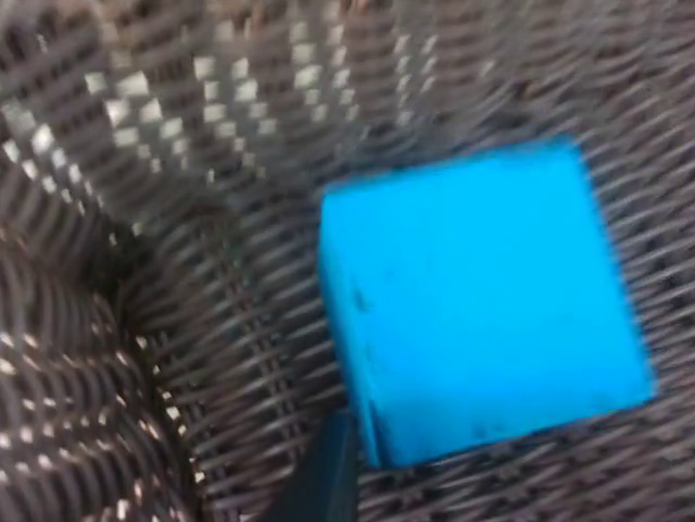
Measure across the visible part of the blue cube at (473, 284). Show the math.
True size ≈ 5.2 cm
Edge pixels: (441, 162), (514, 436)
Size in the image = sqrt((514 - 441)^2 + (436 - 162)^2) = 284 px
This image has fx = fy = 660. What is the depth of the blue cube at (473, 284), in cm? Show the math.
Distance = focal length * true size / size in the image = 660 * 5.2 / 284 = 12.1 cm
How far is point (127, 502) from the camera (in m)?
0.141
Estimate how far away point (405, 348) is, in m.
0.118
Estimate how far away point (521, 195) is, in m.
0.126
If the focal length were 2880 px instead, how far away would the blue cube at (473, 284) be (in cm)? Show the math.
Distance = focal length * true size / size in the image = 2880 * 5.2 / 284 = 52.7 cm
